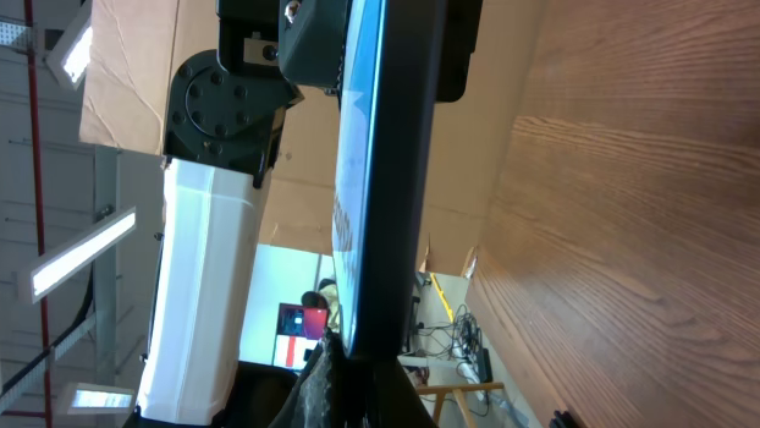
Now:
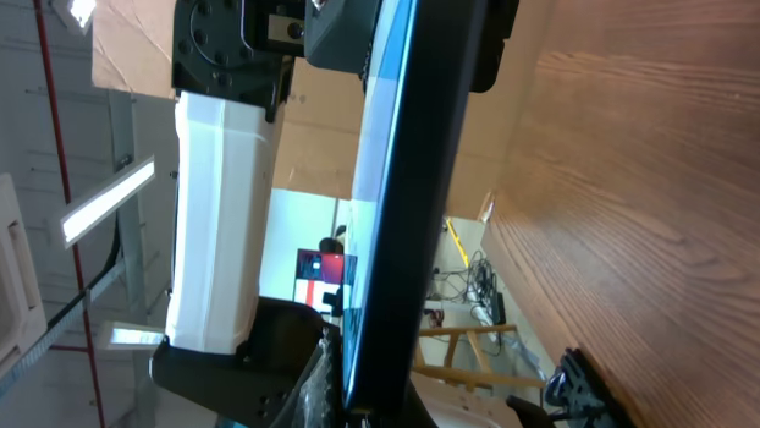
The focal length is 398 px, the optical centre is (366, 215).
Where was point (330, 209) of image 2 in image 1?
[313, 264]
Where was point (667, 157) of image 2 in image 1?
[639, 218]
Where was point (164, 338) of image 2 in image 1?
[134, 406]
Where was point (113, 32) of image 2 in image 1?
[104, 90]
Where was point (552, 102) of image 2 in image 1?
[529, 163]
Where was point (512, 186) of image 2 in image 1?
[494, 243]
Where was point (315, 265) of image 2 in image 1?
[297, 320]
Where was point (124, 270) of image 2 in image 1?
[94, 326]
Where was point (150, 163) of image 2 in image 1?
[132, 214]
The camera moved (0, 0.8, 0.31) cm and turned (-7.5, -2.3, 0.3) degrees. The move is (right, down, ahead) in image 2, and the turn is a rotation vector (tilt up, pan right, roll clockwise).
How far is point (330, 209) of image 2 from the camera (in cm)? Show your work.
In image 1: (313, 264)
Lens distortion: small
Corrected for the turn = (313, 264) rotated by (7.5, 2.3, -0.3) degrees = (330, 212)
Disparity in y = 212 − 209 = 3 px, too small to triangulate
Estimated depth ≈ 371.5 cm
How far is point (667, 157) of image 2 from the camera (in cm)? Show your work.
In image 1: (639, 218)
Lens distortion: small
Corrected for the turn = (639, 218) rotated by (7.5, 2.3, -0.3) degrees = (665, 163)
Disparity in y = 163 − 157 = 6 px, too small to triangulate
Estimated depth ≈ 43.7 cm
